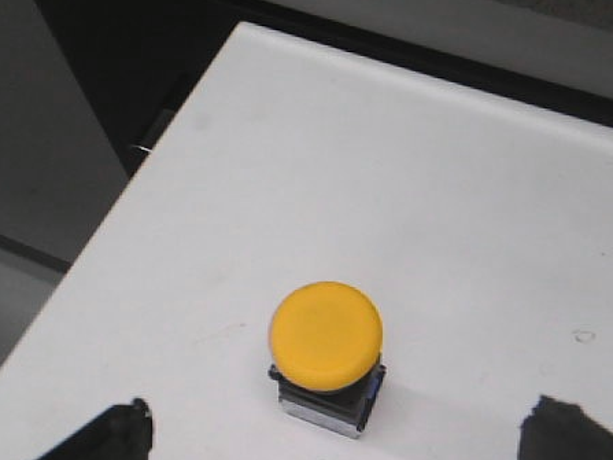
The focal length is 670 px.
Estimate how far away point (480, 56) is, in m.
0.36
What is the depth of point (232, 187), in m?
0.34
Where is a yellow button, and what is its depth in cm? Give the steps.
Position in the image: (325, 335)
Edges: (270, 336), (381, 336)
Size in pixels = 381 − 270 = 111 px
Actual size ≈ 3.7 cm
Distance from the camera = focal length × actual size ÷ size in pixels = 670 × 3.7 ÷ 111 = 22.3 cm
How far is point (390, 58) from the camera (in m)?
0.38
